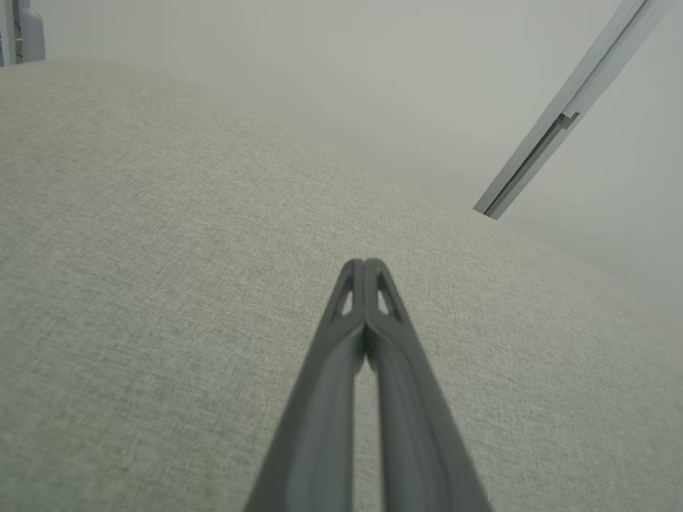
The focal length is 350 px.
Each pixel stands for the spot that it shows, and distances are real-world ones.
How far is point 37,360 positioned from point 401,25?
65.0cm

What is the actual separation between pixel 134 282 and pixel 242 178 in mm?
128

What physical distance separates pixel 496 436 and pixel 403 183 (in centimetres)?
29.5

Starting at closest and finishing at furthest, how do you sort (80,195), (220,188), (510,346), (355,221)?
(80,195) → (510,346) → (220,188) → (355,221)

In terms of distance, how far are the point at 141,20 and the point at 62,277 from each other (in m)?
0.707

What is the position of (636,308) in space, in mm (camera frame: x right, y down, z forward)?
(357, 64, 387)

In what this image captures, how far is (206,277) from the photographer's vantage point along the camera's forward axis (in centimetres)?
20.3

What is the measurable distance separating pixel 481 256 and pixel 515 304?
0.061 metres

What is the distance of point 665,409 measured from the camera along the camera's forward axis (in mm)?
254

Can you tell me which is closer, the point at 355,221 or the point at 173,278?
the point at 173,278

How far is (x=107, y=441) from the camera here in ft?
0.451

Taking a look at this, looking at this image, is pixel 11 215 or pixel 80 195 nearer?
pixel 11 215

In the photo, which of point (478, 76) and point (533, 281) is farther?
point (478, 76)

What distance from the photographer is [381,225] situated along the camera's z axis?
30.3cm

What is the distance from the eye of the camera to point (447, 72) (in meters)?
0.598

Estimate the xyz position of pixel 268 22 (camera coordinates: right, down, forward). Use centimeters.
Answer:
(-13.0, -41.9, 61.6)

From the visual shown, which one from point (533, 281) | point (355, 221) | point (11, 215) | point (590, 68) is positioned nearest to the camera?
point (11, 215)

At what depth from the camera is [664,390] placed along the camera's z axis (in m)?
0.273

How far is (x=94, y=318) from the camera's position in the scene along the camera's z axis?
16.7cm

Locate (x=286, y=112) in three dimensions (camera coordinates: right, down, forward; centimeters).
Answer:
(-11.0, -29.0, 70.0)

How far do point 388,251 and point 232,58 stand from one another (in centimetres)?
59.3

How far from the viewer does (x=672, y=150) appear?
581 millimetres

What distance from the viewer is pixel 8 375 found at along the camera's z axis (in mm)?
141
